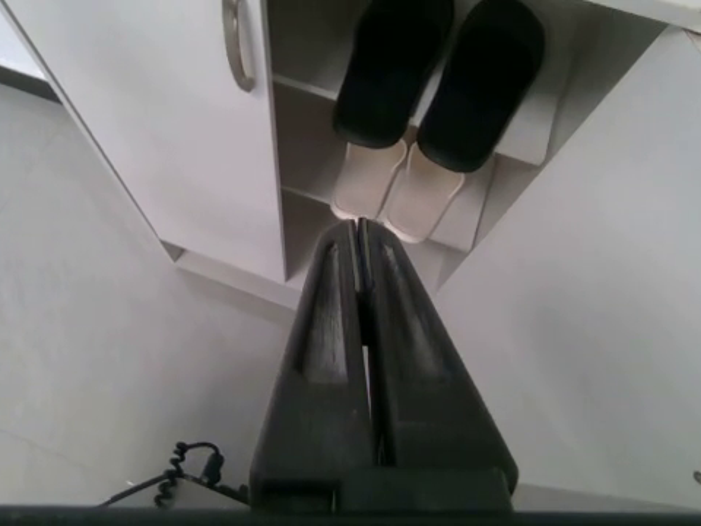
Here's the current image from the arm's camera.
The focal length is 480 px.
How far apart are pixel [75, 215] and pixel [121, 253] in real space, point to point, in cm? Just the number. 13.9
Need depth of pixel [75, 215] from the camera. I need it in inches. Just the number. 37.5
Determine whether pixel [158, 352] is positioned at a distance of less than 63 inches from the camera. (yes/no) Yes.
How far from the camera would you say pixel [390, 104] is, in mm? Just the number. 474
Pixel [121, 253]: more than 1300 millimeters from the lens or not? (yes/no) No.
